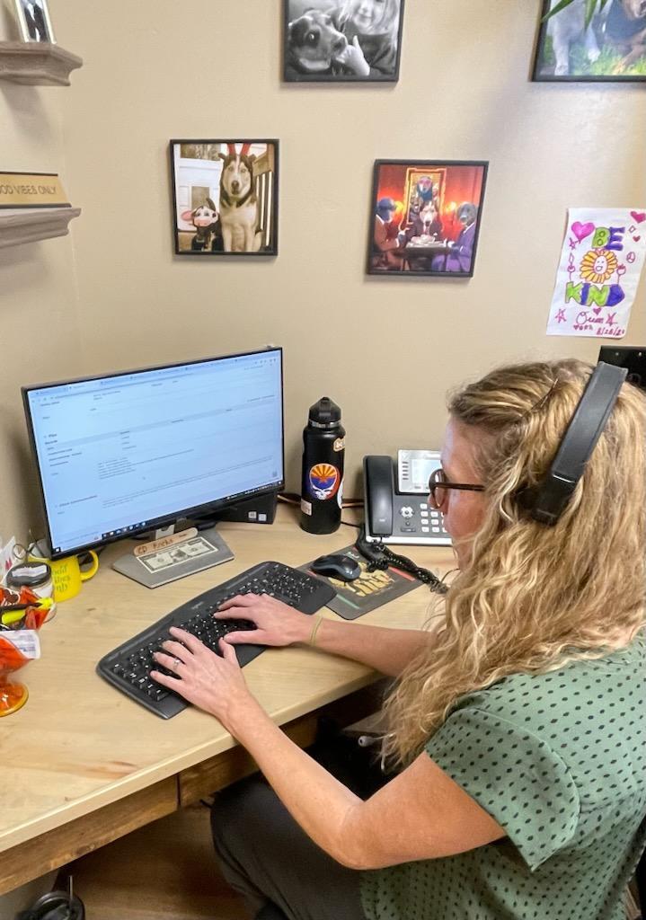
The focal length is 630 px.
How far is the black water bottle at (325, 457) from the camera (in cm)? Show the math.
Opposite edges: (326, 396), (320, 535)
Real size ≈ 32.5 cm
Size in pixels = √((326 − 320)² + (535 − 396)²) = 139 px
Depth = focal length × real size ÷ size in pixels = 630 × 32.5 ÷ 139 = 147.3 cm
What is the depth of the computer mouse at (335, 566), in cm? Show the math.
Opposite edges: (310, 563), (359, 575)
Real size ≈ 10.8 cm
Size in pixels = √((359 − 310)² + (575 − 563)²) = 50 px
Depth = focal length × real size ÷ size in pixels = 630 × 10.8 ÷ 50 = 136.1 cm
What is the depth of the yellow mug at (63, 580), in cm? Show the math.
Opposite edges: (28, 558), (99, 558)
Real size ≈ 13.8 cm
Size in pixels = 99 − 28 = 71 px
Depth = focal length × real size ÷ size in pixels = 630 × 13.8 ÷ 71 = 122.5 cm
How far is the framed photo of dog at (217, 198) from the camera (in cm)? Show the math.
Opposite edges: (224, 140), (224, 254)
Real size ≈ 25.8 cm
Size in pixels = 254 − 140 = 114 px
Depth = focal length × real size ÷ size in pixels = 630 × 25.8 ÷ 114 = 142.6 cm
